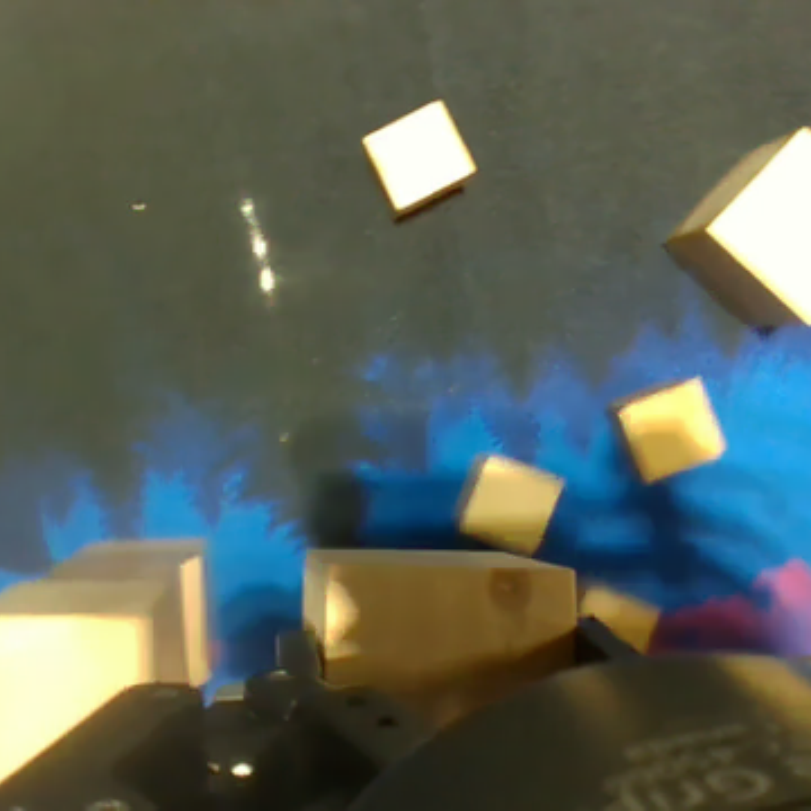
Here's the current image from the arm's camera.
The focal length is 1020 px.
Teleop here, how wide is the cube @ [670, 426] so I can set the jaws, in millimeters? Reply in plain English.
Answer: From the image, the width of the cube @ [670, 426] is estimated at 33 mm.
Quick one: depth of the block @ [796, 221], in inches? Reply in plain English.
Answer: The z-distance from the camera to the block @ [796, 221] is 14.1 in.
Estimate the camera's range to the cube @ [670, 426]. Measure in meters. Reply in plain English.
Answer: Along the camera's viewing axis, the cube @ [670, 426] is 0.385 m out.
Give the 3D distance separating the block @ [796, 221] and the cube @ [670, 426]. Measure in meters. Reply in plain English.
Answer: From the block @ [796, 221] to the cube @ [670, 426] it is 0.084 m.
